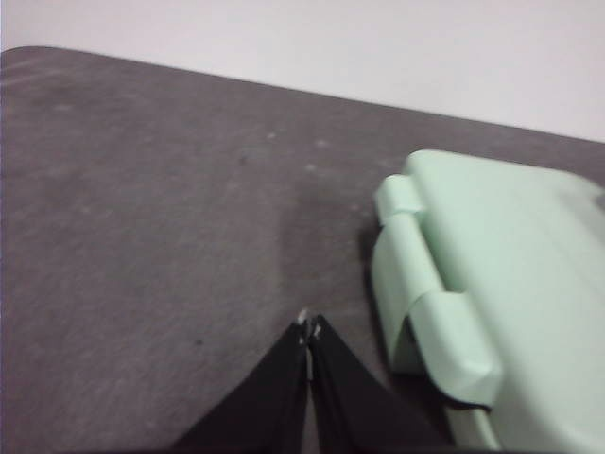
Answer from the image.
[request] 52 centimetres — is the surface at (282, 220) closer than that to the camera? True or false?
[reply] true
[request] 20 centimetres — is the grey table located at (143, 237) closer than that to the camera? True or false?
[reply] false
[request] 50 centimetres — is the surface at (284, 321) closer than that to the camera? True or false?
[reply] true
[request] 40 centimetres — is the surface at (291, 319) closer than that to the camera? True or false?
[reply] true
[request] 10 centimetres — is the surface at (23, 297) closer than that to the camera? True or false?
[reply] false
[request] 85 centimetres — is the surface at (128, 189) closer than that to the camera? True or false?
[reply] true
